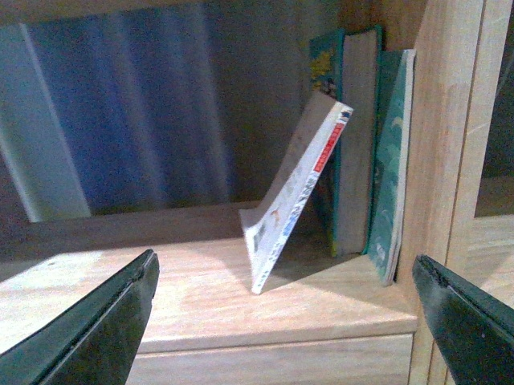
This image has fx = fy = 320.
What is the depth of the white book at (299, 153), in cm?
37.6
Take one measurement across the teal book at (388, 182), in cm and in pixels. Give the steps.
Actual size ≈ 21.9 cm
Opposite edges: (382, 283), (398, 52)
Size in pixels = √((398 - 382)² + (283 - 52)²) = 232 px
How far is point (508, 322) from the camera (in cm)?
7.0
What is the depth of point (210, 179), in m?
0.669
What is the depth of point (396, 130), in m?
0.276
